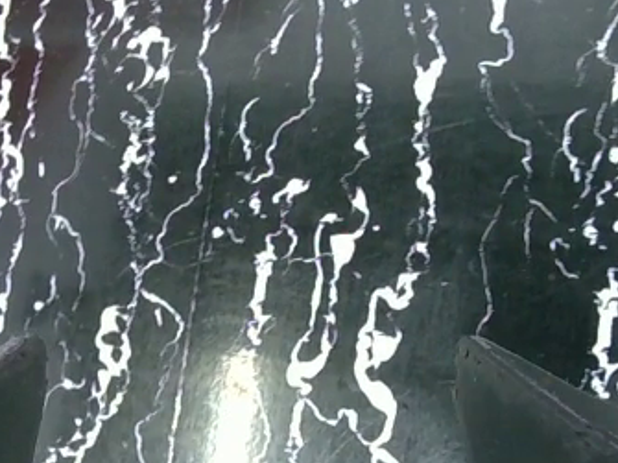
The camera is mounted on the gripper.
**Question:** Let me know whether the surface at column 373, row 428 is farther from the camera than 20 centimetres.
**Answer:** Yes

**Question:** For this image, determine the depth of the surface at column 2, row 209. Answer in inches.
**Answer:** Roughly 19.5 inches from the viewpoint.

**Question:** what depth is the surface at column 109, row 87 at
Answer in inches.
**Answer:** Its depth is about 19.3 inches.

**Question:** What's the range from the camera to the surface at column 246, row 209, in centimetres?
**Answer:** Its depth is about 44.7 centimetres.

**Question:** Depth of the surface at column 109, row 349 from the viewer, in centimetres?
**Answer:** That's 45.5 centimetres.

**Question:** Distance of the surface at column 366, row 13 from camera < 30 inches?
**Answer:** Yes

